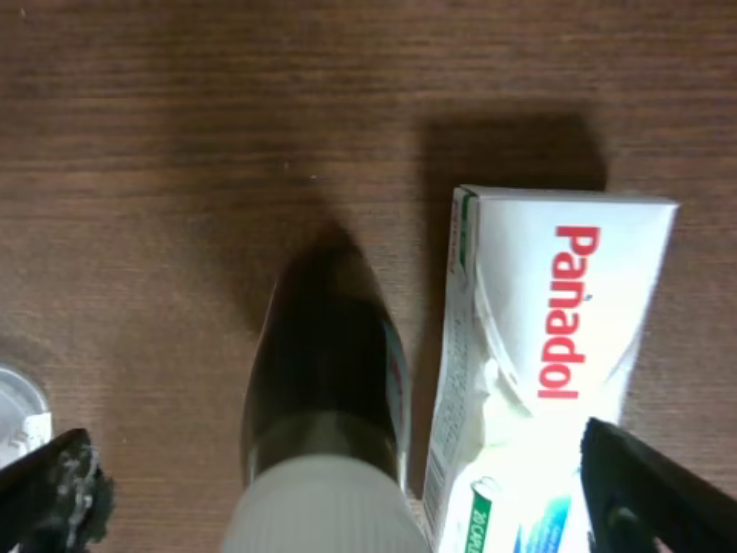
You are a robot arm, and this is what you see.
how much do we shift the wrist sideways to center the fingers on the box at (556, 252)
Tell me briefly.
Best guess: 6.1 cm to the right.
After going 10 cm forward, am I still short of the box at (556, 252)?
nope
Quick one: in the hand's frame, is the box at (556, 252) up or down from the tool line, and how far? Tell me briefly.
Offset is 2.4 cm up.
